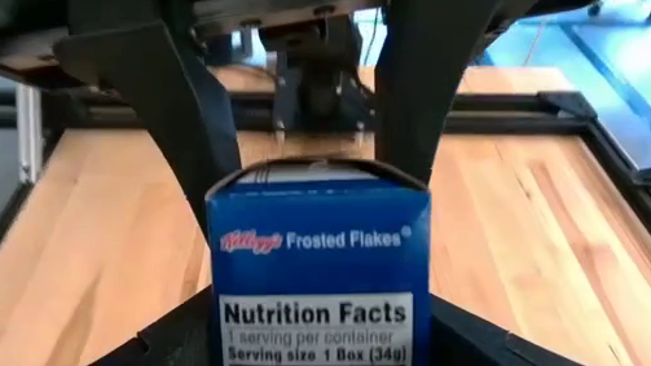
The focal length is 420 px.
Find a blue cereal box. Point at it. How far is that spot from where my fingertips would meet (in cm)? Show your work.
Where the fingertips would meet: at (315, 298), depth ≈ 10.9 cm
Blue cereal box: at (320, 221), depth ≈ 7.8 cm
Forward = object depth - fingertip depth = 7.8 - 10.9 = -3.1 cm
Right of the fingertips ≈ -0.2 cm
Down from the fingertips ≈ -1.9 cm
Straight-line distance = √(forward² + right² + down²) = √((-3.1)² + (-0.2)² + (-1.9)²) = 3.6 cm
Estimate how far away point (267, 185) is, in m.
0.083
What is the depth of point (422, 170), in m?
0.103
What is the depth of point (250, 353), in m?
0.083
